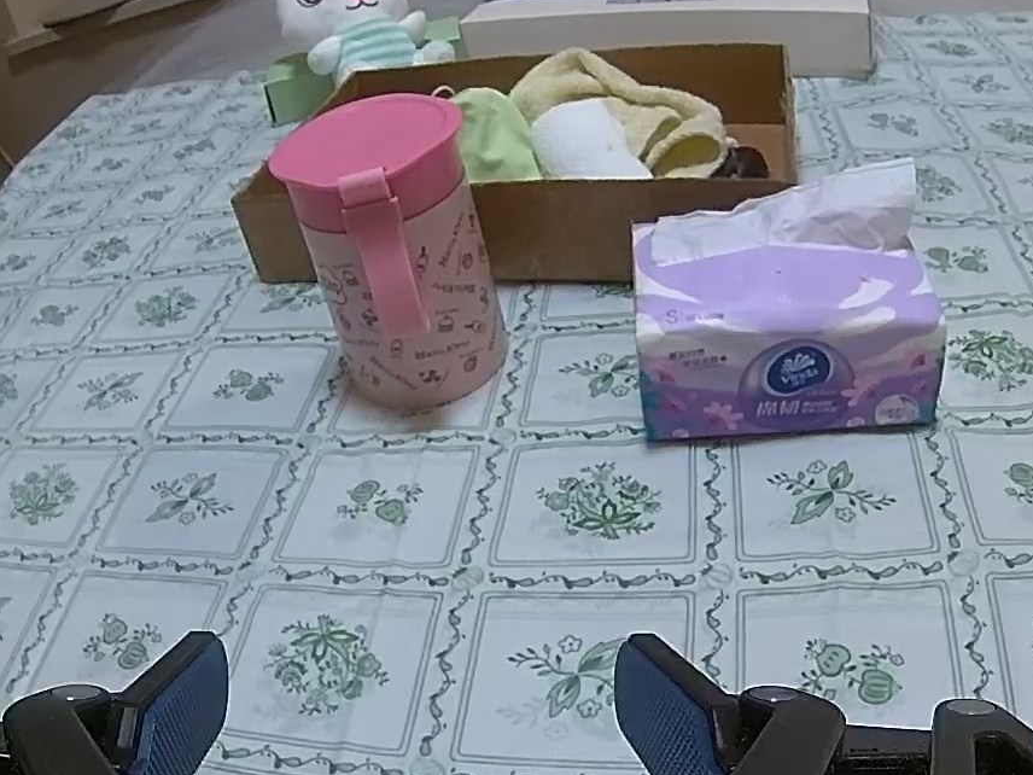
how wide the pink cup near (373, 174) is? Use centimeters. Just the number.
8.0
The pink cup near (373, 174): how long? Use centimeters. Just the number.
15.8
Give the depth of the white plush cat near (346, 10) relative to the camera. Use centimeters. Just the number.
71.4
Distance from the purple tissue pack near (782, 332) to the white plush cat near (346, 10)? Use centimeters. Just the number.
53.5
